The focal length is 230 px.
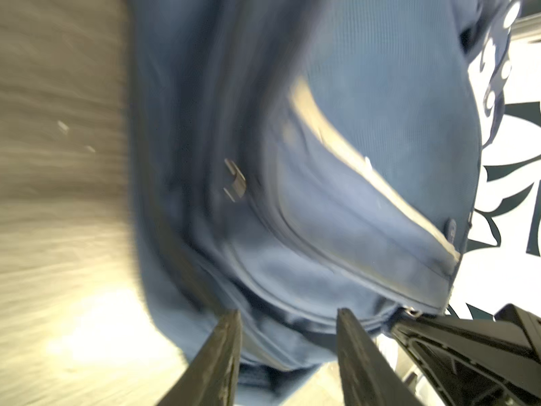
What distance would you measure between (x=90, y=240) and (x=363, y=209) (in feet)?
0.46

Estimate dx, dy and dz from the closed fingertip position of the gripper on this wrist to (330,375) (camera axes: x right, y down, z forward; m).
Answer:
(0.070, 0.155, 0.191)

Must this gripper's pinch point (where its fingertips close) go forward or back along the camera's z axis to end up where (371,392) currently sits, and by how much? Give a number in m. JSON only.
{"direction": "back", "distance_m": 0.038}

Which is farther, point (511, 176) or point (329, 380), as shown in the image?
point (511, 176)

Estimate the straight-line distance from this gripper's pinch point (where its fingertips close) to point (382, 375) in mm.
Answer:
43

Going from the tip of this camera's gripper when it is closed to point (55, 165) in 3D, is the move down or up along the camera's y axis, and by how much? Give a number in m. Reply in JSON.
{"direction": "up", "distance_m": 0.064}

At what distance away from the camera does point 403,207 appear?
5.31 inches

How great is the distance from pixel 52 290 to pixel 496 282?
824 mm

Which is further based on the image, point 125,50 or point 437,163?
point 437,163

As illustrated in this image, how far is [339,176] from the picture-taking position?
0.329 ft

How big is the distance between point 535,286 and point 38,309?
833mm

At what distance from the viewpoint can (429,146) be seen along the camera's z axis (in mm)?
151

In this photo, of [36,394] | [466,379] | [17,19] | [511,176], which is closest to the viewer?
[17,19]

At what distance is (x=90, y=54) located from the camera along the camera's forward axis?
0.11 m

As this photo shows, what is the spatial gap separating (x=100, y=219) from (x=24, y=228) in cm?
2.6

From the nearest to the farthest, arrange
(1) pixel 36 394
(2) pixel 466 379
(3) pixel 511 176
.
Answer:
(1) pixel 36 394, (2) pixel 466 379, (3) pixel 511 176

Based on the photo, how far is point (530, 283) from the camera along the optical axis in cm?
50.4

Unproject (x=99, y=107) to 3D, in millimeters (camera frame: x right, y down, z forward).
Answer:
(-82, -43, 113)

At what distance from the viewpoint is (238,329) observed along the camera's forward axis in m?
0.10

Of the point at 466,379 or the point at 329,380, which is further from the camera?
the point at 329,380

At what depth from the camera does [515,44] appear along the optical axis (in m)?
0.50

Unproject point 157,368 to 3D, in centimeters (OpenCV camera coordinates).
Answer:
(-7.2, 10.0, 15.4)

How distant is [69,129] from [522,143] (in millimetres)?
805

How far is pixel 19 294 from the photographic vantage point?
0.360ft

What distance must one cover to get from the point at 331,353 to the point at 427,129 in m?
0.15

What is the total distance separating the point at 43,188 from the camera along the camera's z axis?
0.353ft

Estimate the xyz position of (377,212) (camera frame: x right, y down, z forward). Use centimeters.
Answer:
(5.8, 0.5, 12.0)
